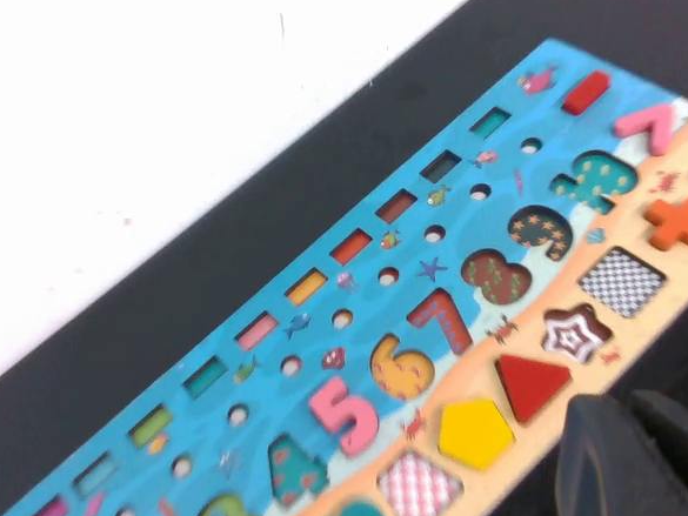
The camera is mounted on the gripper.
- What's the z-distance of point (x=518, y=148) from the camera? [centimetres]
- 44.5 centimetres
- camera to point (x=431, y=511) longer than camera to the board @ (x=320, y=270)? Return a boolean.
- False
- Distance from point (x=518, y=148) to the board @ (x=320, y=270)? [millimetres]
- 145 millimetres
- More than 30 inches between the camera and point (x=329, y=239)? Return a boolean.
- False
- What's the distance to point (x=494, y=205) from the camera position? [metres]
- 0.423 metres
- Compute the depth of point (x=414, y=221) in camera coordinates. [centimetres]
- 43.1 centimetres
